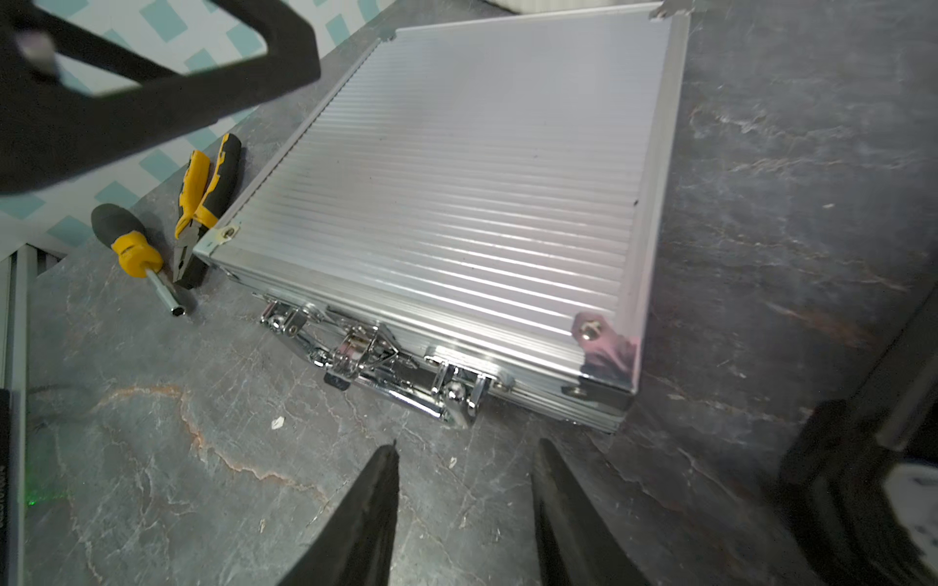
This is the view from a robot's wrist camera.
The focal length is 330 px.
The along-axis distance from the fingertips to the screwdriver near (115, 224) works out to 9 in.
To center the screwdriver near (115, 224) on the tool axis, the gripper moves 12 in to the left and 0 in up.
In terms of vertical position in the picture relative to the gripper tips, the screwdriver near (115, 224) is further up.
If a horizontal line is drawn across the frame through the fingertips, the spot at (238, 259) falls above it.
